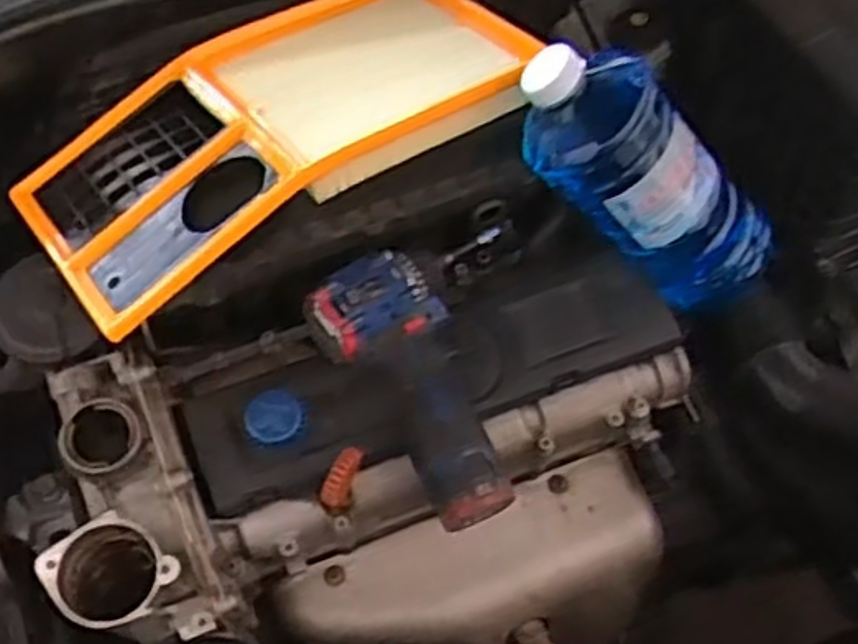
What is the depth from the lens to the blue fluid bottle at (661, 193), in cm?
71.3
